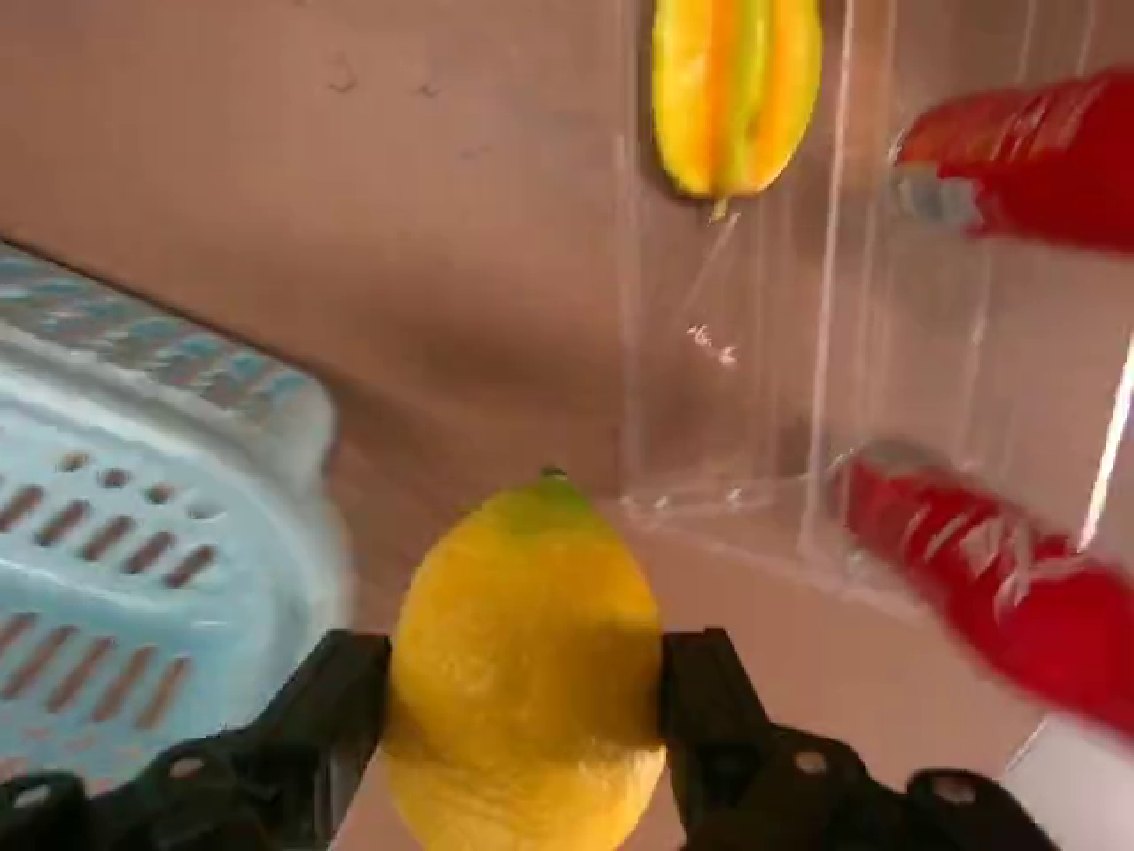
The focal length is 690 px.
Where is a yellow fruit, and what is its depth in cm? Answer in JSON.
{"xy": [521, 743], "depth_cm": 11.3}
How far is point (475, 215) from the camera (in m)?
0.331
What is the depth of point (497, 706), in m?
0.114
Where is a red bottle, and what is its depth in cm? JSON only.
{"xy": [1046, 610], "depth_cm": 19.9}
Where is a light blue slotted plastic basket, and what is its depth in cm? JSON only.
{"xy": [174, 550], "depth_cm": 36.4}
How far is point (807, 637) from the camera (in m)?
0.440
